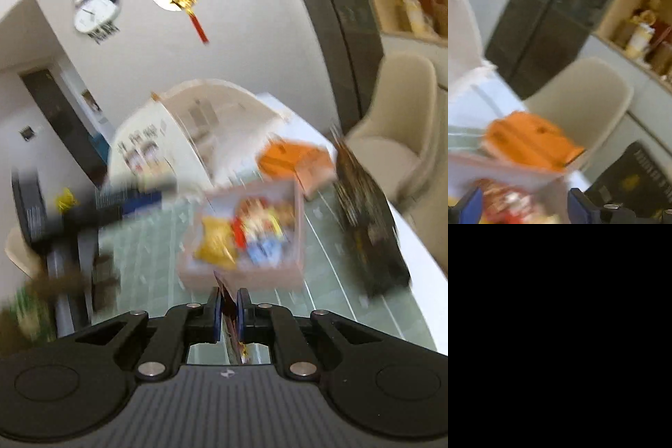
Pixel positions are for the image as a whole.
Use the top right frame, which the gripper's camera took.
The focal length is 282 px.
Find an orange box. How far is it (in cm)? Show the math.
Position in the image: (531, 137)
Edges: (487, 125), (575, 158)
Apparent span = sqrt((575 - 487)**2 + (158 - 125)**2) = 94 px
True span ~ 15.3 cm
Distance = focal length * true span / apparent span = 282 * 15.3 / 94 = 45.9 cm
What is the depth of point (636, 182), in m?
0.394
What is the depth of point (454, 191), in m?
0.367
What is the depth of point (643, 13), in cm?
132.1
